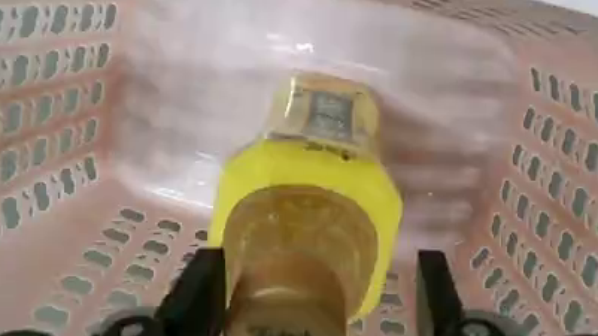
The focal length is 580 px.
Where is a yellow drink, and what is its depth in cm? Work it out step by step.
Position in the image: (307, 199)
Edges: (213, 207), (391, 250)
Span in the image = √((391 - 213)² + (250 - 207)²) = 183 px
Real span ≈ 5.8 cm
Distance from the camera = focal length · real span / span in the image = 580 · 5.8 / 183 = 18.4 cm
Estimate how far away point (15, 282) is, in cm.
24.8
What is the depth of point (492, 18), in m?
0.28
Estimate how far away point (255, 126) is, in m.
0.35
